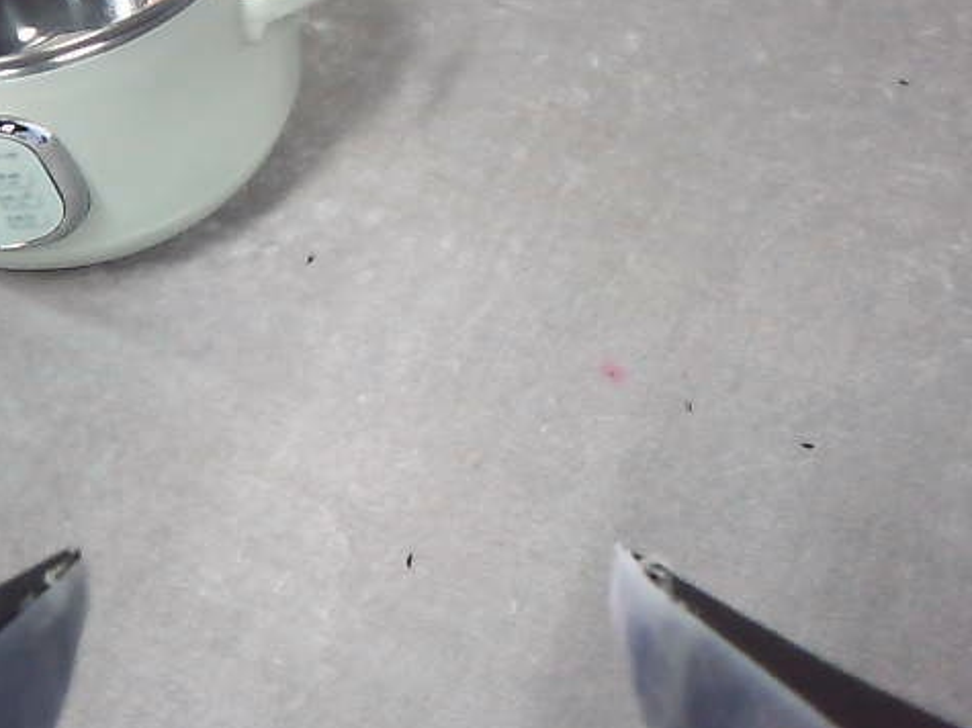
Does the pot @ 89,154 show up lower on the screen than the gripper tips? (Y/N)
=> N
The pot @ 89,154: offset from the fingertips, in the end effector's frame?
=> 4.4 in to the left / 1.1 in up / 11.0 in forward
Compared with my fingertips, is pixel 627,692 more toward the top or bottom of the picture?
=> bottom
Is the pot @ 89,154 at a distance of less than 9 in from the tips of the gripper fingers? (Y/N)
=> N
